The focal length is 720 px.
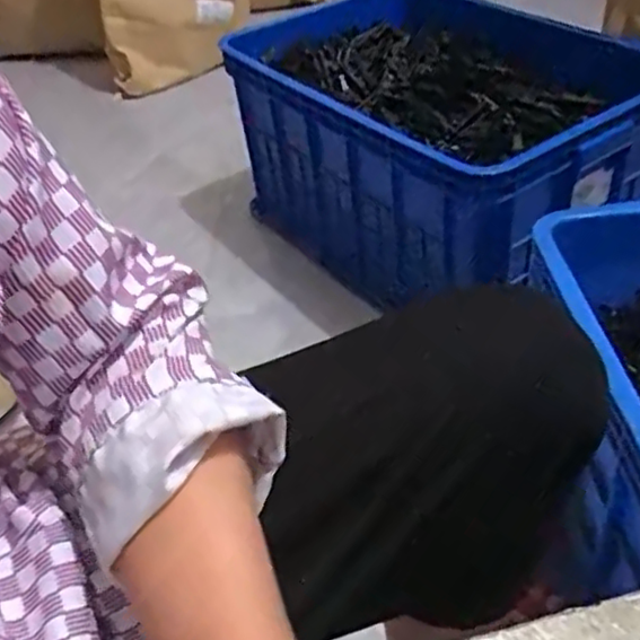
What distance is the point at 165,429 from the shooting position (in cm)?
29.2

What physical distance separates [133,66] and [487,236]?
1.138 metres

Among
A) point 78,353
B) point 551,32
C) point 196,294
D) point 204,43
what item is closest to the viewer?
point 78,353

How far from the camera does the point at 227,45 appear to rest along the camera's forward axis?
3.631 feet

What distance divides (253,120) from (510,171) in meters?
0.474

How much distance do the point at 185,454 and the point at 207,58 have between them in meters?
1.572

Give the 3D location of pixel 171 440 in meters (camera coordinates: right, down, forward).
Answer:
(-0.059, 0.048, 0.289)

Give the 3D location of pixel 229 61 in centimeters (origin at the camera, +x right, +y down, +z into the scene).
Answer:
(-13.8, -39.7, 110.8)

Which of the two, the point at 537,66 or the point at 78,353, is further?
the point at 537,66

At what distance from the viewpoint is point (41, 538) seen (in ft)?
1.088

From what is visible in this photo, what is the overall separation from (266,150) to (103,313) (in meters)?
0.858

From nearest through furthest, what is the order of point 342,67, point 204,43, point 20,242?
point 20,242
point 342,67
point 204,43

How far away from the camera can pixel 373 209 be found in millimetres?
918

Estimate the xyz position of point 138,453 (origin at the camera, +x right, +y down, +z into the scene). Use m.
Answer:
(-0.073, 0.054, 0.292)

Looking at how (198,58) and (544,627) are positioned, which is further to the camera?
(198,58)

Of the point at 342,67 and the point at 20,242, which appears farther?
the point at 342,67

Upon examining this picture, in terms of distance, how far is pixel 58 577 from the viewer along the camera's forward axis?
0.320 m

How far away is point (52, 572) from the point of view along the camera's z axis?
0.321 meters

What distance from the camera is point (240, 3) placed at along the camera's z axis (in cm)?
172.2

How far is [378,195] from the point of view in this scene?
0.898 meters

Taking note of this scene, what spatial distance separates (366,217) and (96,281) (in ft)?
2.163

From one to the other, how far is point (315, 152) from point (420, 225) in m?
0.234

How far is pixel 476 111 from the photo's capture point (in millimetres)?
1043
